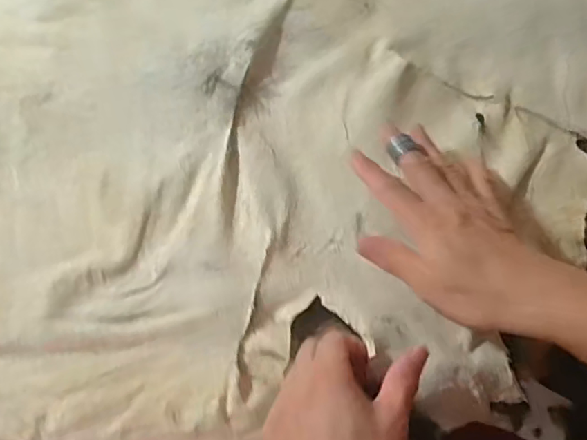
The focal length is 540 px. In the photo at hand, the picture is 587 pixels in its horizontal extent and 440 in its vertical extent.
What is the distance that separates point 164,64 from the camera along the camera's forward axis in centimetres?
49.0

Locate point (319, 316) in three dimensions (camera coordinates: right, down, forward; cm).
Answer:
(2.2, 7.3, 41.1)

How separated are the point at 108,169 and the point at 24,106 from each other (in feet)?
0.331

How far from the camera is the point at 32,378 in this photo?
413 millimetres

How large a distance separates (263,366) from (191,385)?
2.07 inches

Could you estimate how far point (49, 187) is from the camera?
0.469 metres

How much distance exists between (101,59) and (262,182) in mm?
190

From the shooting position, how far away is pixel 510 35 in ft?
1.508

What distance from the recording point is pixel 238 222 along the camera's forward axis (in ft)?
1.431

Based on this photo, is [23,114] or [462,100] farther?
[23,114]

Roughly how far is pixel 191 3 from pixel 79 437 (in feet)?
1.220

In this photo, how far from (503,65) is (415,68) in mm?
77

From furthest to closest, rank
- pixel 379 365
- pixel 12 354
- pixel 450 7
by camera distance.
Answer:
pixel 450 7, pixel 12 354, pixel 379 365

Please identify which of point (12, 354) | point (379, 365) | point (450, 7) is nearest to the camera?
point (379, 365)

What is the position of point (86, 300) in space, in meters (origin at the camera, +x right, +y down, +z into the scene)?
(-0.155, 0.061, 0.429)

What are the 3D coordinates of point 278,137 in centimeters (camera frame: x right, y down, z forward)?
(-1.0, -6.9, 45.7)

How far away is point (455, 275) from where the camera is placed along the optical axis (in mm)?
335

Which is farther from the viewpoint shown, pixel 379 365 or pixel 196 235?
pixel 196 235

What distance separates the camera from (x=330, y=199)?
17.05 inches

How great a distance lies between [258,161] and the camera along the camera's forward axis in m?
0.450

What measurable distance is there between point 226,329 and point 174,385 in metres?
0.054

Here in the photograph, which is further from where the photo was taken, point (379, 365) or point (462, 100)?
point (462, 100)

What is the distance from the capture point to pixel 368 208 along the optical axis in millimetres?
428
